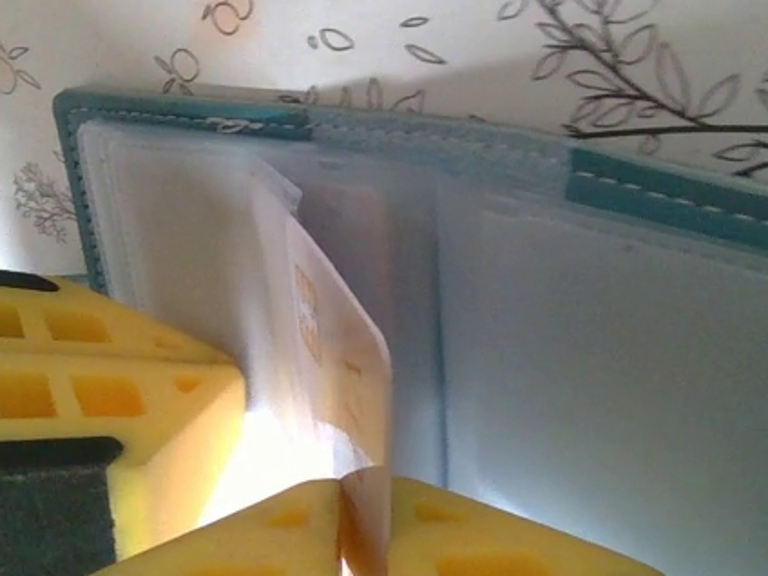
Is the closest approach of the TCP's axis to the card holder at (651,359) within 0.71 in?
no
How much distance separates the camera from the card holder at (651,359)? A rough figure will do.
4 in
